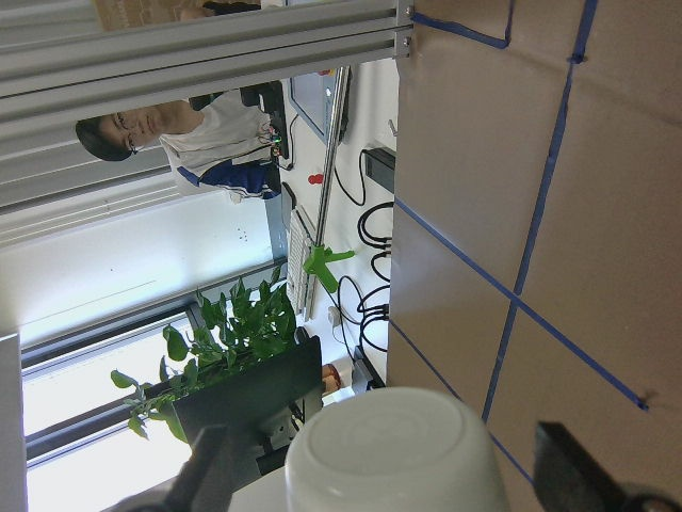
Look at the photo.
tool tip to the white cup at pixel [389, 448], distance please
31 millimetres

